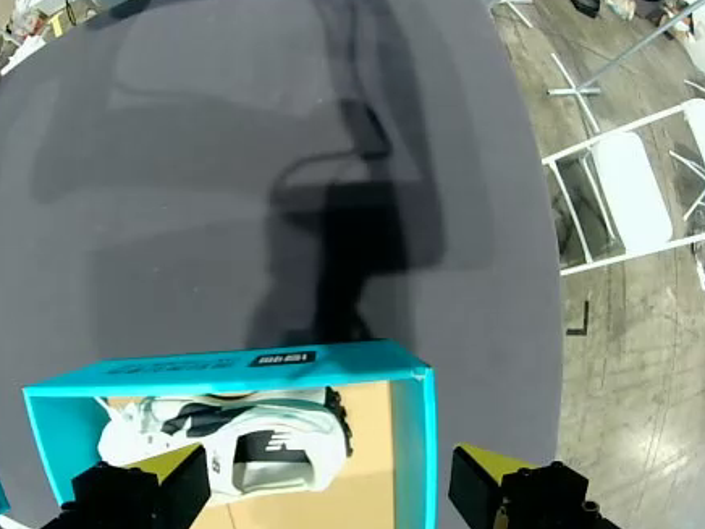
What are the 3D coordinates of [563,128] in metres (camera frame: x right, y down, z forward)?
(0.991, -0.682, 1.307)

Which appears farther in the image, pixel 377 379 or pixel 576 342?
pixel 576 342

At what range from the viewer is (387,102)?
1.281ft

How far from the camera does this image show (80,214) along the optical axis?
349mm

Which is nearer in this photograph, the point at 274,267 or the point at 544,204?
the point at 274,267

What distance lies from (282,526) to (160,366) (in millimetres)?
253

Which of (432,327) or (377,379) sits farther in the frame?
(432,327)

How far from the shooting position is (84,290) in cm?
34.0

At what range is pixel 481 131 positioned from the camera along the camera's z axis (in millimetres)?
397

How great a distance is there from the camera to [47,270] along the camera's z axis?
338 mm

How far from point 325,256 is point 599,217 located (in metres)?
1.502

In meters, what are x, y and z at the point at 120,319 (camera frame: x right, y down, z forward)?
(-0.280, 0.056, 0.341)

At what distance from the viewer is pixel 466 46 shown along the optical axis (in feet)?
1.354

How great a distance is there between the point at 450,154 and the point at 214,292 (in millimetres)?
317

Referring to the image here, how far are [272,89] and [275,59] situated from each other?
54 millimetres

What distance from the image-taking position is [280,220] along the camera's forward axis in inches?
14.43

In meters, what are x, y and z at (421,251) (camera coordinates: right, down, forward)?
(0.076, -0.015, 0.375)

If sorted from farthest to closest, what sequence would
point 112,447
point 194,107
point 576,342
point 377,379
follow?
point 576,342
point 194,107
point 112,447
point 377,379

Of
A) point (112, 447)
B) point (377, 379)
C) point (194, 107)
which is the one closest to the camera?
point (377, 379)

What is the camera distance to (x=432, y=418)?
0.220 meters

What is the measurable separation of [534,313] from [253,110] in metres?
0.422

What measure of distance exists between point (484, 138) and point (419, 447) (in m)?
0.364

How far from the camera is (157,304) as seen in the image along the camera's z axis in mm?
347
